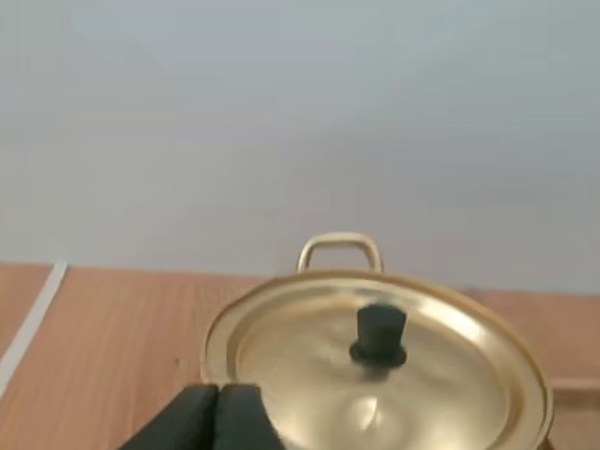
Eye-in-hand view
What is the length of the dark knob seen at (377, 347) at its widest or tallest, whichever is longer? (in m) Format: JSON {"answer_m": 0.030}
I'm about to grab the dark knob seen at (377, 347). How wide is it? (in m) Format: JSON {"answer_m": 0.020}
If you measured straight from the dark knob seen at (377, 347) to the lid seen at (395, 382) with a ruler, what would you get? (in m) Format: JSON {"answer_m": 0.018}
